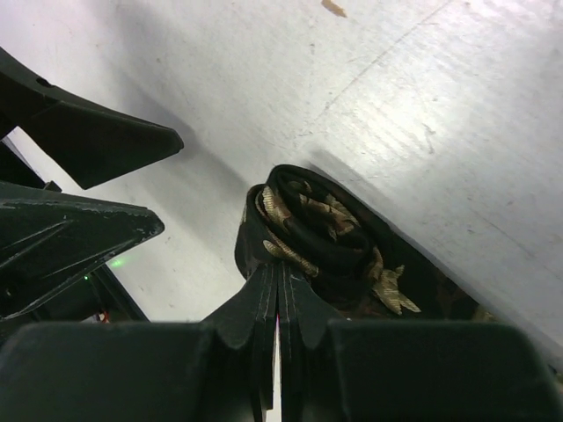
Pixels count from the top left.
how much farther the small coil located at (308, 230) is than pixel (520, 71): 3.5 cm
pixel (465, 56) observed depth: 11.3 cm
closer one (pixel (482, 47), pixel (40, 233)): pixel (482, 47)
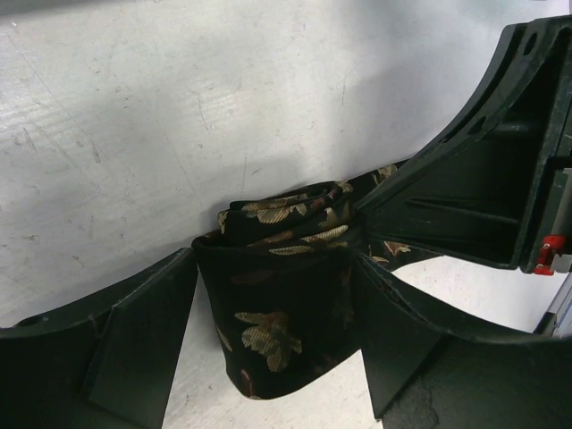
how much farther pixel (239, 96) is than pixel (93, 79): 3.9 cm
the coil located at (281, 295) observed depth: 13.4 cm
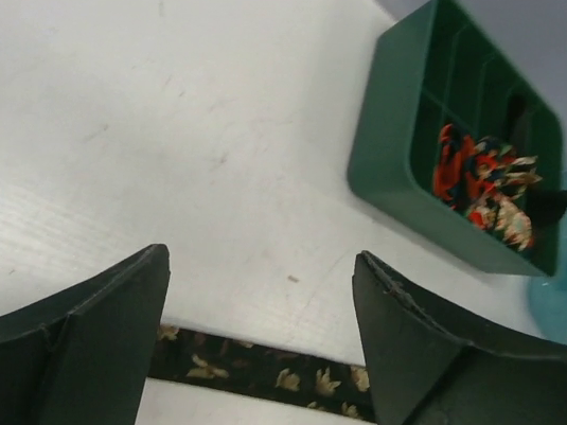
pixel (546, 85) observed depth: 59.0 cm
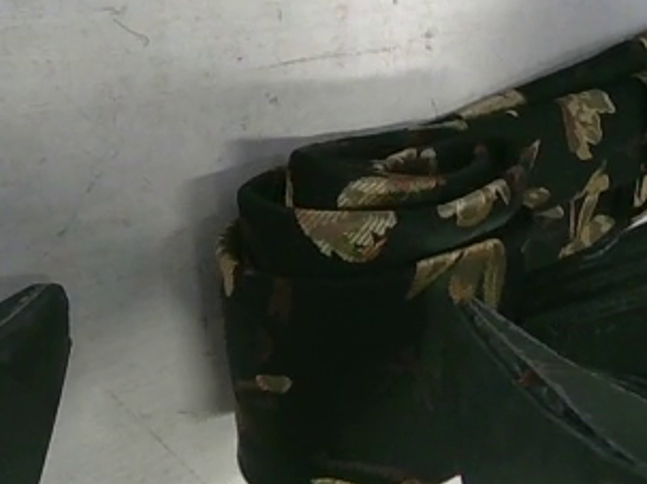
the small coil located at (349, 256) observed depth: 14.8 cm
